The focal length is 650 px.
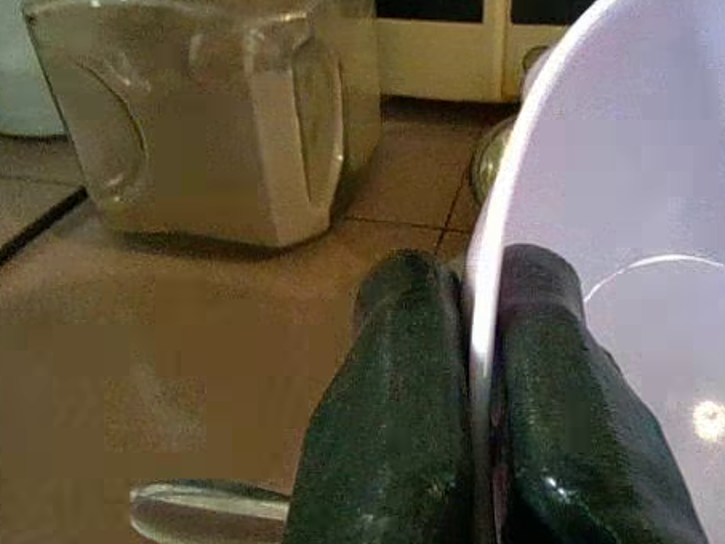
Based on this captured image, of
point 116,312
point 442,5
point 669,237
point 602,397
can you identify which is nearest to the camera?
point 602,397

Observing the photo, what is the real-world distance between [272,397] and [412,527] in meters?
0.180

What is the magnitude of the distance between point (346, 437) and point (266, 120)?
201 mm

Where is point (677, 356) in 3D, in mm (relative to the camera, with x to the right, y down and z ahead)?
(71, 19, 141)

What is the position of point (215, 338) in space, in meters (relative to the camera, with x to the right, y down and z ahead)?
(-0.056, 0.025, 0.254)

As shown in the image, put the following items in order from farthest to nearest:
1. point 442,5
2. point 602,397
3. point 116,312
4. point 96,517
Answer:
point 442,5
point 116,312
point 96,517
point 602,397

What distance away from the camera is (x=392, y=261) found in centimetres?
8.8

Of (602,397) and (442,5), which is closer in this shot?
(602,397)

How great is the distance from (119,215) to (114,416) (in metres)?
0.099

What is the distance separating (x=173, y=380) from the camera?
9.41 inches

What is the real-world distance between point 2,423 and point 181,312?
0.070 metres

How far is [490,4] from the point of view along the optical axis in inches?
12.62

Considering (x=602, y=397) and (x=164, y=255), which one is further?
(x=164, y=255)

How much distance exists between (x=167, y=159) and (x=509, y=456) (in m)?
0.231

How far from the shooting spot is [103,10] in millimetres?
229

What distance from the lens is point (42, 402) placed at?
0.237m

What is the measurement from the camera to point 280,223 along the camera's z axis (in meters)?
0.272

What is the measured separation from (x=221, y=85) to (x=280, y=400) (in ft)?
0.380

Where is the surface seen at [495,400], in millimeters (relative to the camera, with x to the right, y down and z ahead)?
(15, 14, 72)

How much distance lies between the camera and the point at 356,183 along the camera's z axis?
309mm

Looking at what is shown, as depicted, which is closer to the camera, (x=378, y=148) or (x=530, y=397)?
(x=530, y=397)

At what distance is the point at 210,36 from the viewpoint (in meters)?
0.230

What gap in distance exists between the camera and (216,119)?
247mm
